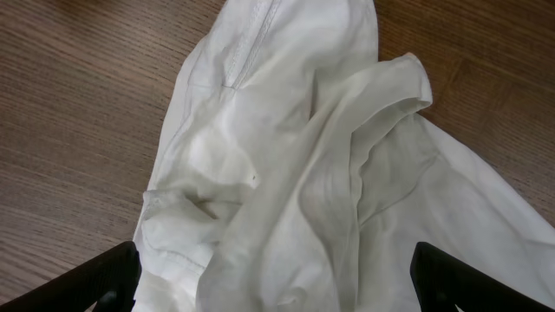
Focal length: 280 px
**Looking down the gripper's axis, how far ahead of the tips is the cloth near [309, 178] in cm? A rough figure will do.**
7 centimetres

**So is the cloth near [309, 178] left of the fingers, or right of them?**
right

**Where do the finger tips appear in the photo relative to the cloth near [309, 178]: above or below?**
below

